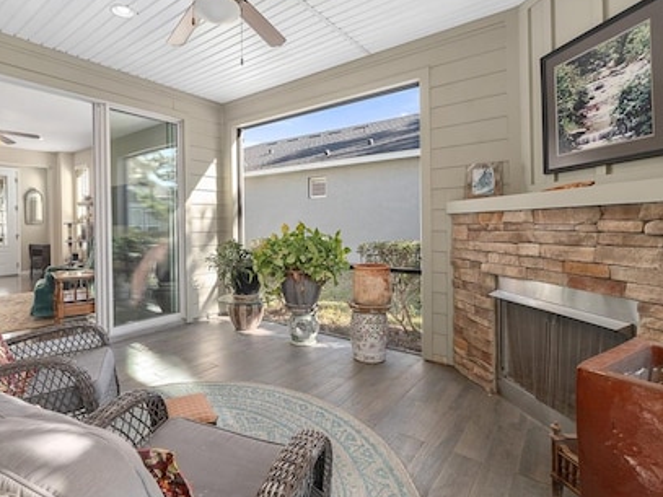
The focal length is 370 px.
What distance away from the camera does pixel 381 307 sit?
3.30 metres

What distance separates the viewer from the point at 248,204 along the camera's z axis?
6.28 m

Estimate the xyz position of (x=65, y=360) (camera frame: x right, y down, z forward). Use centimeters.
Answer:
(-125, 52, 165)

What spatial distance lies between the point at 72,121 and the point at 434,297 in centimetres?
552

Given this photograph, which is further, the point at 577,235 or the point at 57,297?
the point at 57,297

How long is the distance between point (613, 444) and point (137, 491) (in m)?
1.06

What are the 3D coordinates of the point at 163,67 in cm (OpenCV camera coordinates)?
(-174, -186, 349)

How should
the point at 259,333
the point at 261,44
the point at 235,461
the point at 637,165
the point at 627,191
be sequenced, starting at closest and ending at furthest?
1. the point at 235,461
2. the point at 627,191
3. the point at 637,165
4. the point at 261,44
5. the point at 259,333

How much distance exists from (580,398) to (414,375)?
6.88ft

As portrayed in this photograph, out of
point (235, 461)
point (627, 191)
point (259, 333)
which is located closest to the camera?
point (235, 461)

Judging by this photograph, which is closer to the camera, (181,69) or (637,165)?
(637,165)

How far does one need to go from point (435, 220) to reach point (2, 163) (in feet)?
26.7

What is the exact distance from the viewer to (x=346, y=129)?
5.85 meters

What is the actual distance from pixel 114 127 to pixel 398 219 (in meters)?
3.45

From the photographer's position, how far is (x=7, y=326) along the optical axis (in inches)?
156

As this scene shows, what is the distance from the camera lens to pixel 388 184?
16.0 ft

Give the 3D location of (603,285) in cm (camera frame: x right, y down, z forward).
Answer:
(131, 16, 206)

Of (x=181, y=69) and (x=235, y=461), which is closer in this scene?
(x=235, y=461)

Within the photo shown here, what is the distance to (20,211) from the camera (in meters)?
6.98

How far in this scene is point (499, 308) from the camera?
112 inches

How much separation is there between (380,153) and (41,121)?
16.4 feet

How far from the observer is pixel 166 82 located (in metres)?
3.87

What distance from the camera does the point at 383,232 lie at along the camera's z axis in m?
4.90
